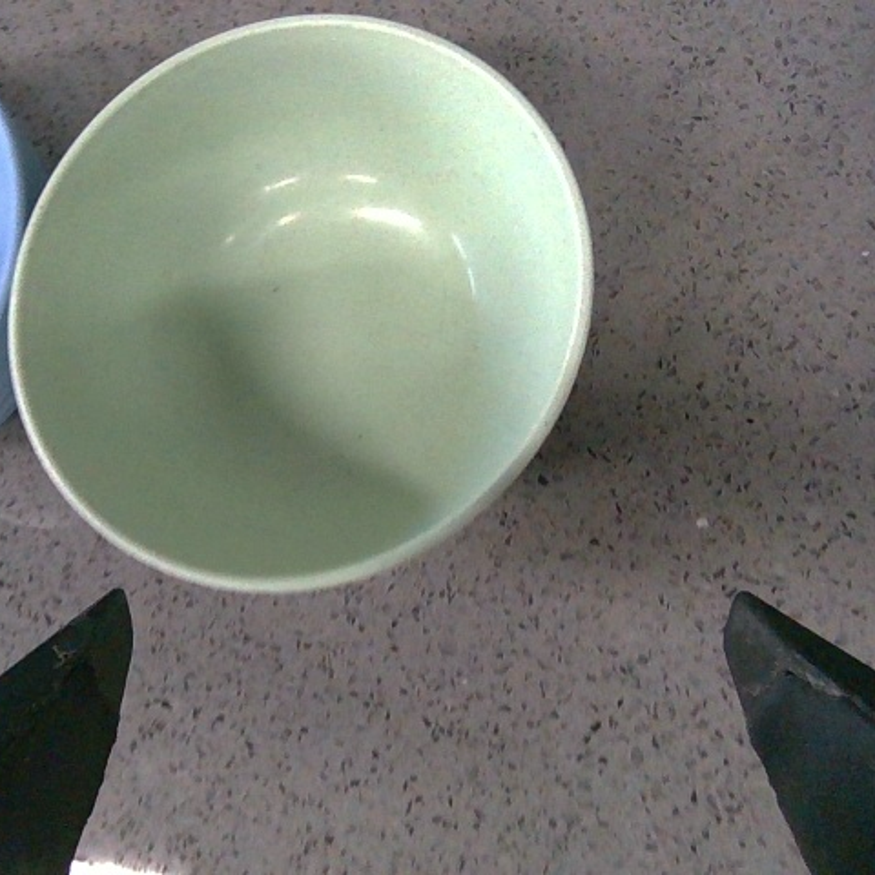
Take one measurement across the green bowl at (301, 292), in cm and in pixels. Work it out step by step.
Actual span: about 13.1 cm
Edge pixels: (11, 303), (589, 303)
Span in the image = 589 - 11 = 578 px
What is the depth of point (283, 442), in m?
0.215
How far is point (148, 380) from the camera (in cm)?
20.1
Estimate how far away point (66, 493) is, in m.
0.163
